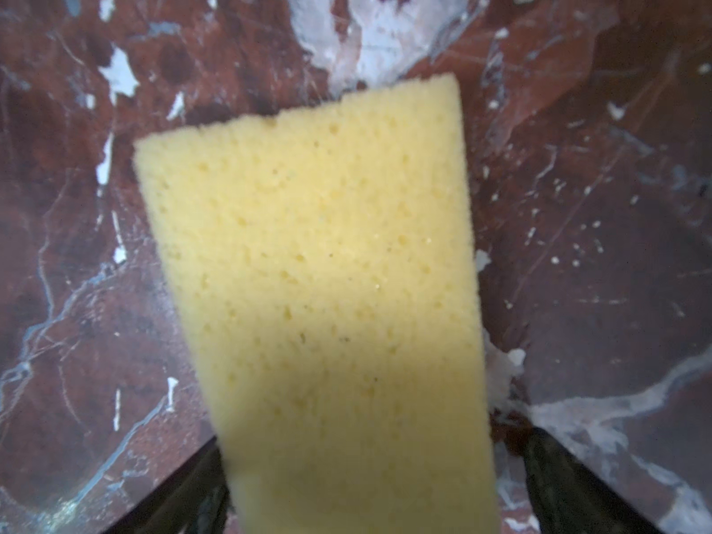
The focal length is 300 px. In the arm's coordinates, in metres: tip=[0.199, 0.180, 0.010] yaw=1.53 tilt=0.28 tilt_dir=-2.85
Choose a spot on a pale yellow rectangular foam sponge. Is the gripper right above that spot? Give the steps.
Pale yellow rectangular foam sponge: pixel (309, 217)
Where the gripper would land: (373, 441)
Gap right in the image ~ -0.012 m
Gap up in the image ~ 0.066 m
Image right, in the arm's axes = (cos(yaw), sin(yaw)) = (cos(1.53), sin(1.53)) = (0.041, 0.999)
Image up, in the arm's axes = (-sin(yaw), cos(yaw)) = (-0.999, 0.041)
Move = gap right * image right + gap up * image up = -0.012 * (0.041, 0.999) + 0.066 * (-0.999, 0.041) = (-0.066, -0.009) m
Target = tip + move = (0.199, 0.180) + (-0.066, -0.009) = (0.133, 0.171) m
Distance to move = sqrt((-0.066)**2 + (-0.009)**2) = 0.067 m
Lined up (within 0.02 m)? 0.067 >= 0.02, so no
